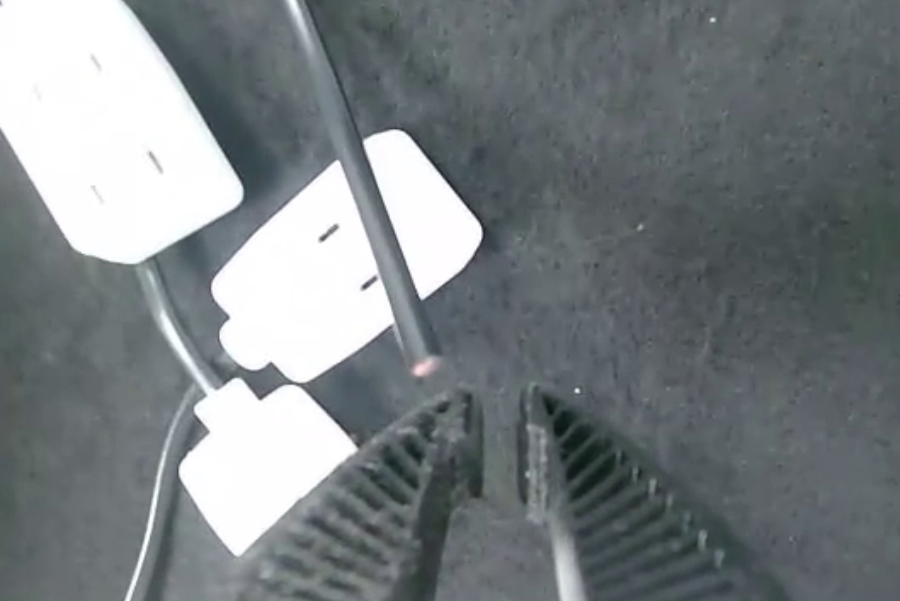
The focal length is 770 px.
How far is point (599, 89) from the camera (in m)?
0.156
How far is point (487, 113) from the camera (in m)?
0.158
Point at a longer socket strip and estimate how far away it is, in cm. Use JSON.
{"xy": [102, 118], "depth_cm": 13.9}
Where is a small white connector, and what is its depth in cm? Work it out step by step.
Location: (257, 458)
Endpoints: (197, 507), (313, 402)
Size in pixels = sqrt((313 - 197)**2 + (507 - 402)**2) = 156 px
Physical size ~ 3.2 cm
Distance from the camera = focal length * physical size / size in pixels = 770 * 3.2 / 156 = 15.8 cm
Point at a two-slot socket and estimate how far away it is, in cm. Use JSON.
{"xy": [325, 263], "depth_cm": 14.7}
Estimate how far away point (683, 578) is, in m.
0.089
